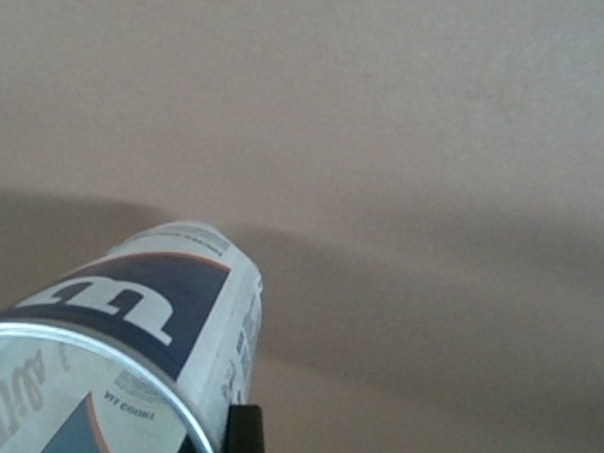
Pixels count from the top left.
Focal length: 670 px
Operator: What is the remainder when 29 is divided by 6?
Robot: It is five
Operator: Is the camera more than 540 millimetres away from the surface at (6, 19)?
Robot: No
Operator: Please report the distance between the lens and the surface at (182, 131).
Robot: About 360 millimetres
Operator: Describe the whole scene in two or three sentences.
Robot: A white and dark blue cylindrical can with a shiny metal rim is in the lower left. The rest of the view is a plain brownish surface with soft shadows across it. A small black part shows at the bottom edge, next to the can.
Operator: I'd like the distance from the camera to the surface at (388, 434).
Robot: About 422 millimetres
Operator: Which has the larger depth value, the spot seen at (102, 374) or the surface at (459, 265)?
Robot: The surface at (459, 265)
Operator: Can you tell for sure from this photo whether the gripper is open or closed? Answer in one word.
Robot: No
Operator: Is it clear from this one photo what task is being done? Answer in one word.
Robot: No
